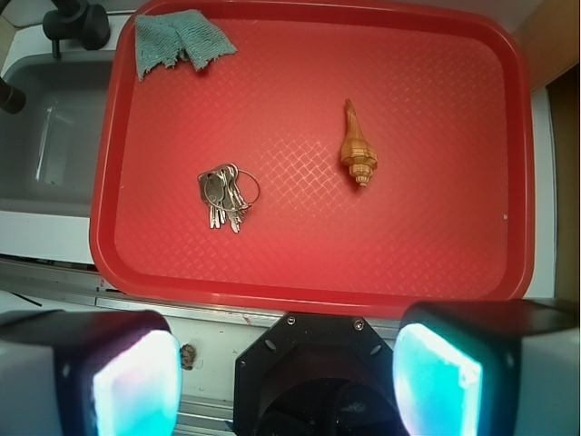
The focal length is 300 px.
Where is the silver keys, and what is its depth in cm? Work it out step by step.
Position in the image: (225, 194)
Edges: (222, 165), (240, 227)
Apparent size = √((240 − 222)² + (227 − 165)²) = 65 px
Actual size ≈ 6.0 cm
Distance from the camera = focal length × actual size ÷ apparent size = 300 × 6.0 ÷ 65 = 27.7 cm
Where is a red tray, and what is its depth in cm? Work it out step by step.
Position in the image: (508, 163)
Edges: (100, 142), (532, 168)
Apparent size = √((532 − 100)² + (168 − 142)²) = 433 px
Actual size ≈ 42.2 cm
Distance from the camera = focal length × actual size ÷ apparent size = 300 × 42.2 ÷ 433 = 29.2 cm
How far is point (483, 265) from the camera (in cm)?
27.9
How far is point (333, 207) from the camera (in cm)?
28.7
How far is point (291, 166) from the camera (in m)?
0.290
